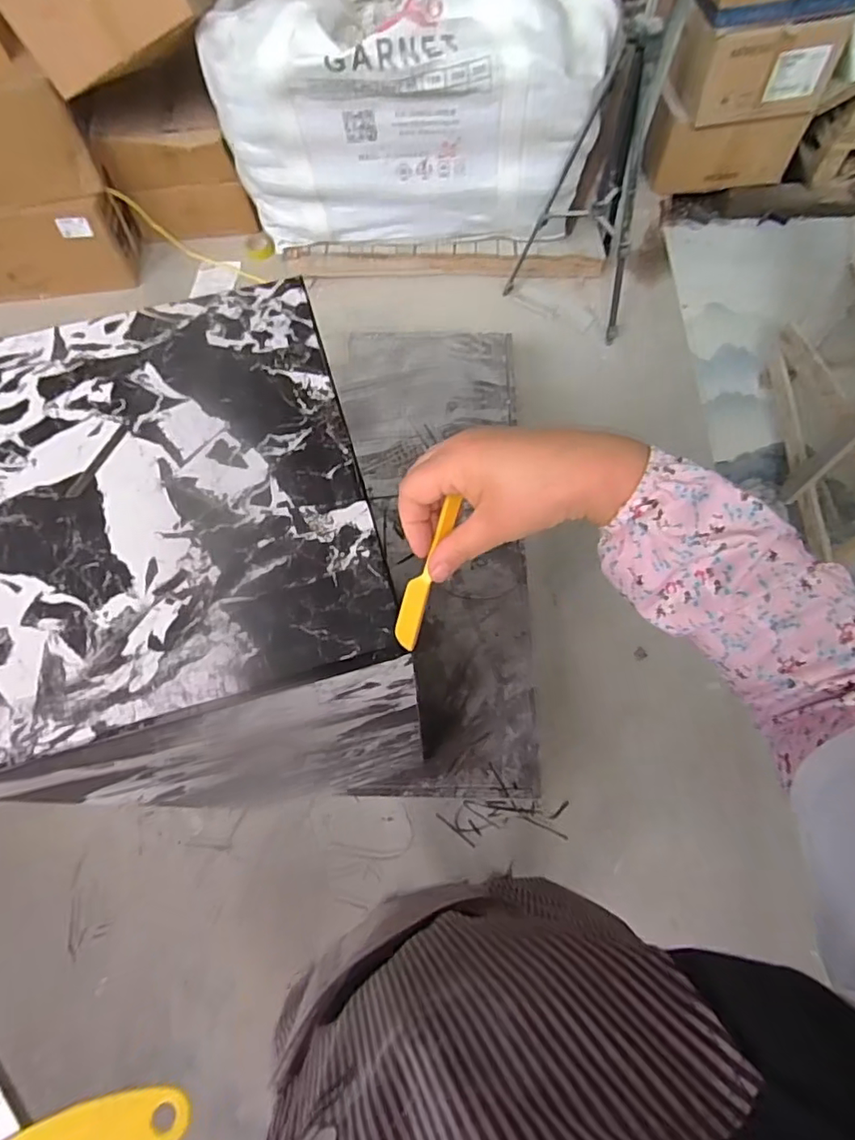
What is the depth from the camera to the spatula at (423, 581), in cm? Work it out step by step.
Edge pixels: (453, 495), (401, 648)
Physical size across the view ≈ 10.6 cm
Size in the image = sqrt((453 - 401)^2 + (648 - 495)^2) = 162 px
Focal length ≈ 570 px
Depth = focal length * physical size / size in the image = 570 * 10.6 / 162 = 37.3 cm
